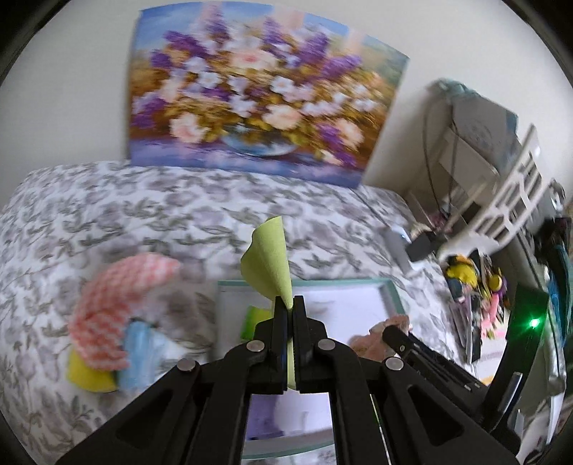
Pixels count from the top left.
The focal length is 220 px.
| range the flower painting at 265,107 to the point at 410,295 | 47.7 centimeters |
| deeper of the point at 386,213 and the flower painting at 265,107 | the point at 386,213 |
| nearest to cam (the point at 372,376|the point at 191,128) | the point at 372,376 |
| camera range to the point at 380,94 | 37.3 centimeters |
| depth of the point at 240,147 | 43.7 centimeters |
| measured distance the point at 372,376 to the point at 240,147 | 47.2 centimeters |
| true distance the point at 386,213 to the point at 380,94 | 30.2 centimeters |
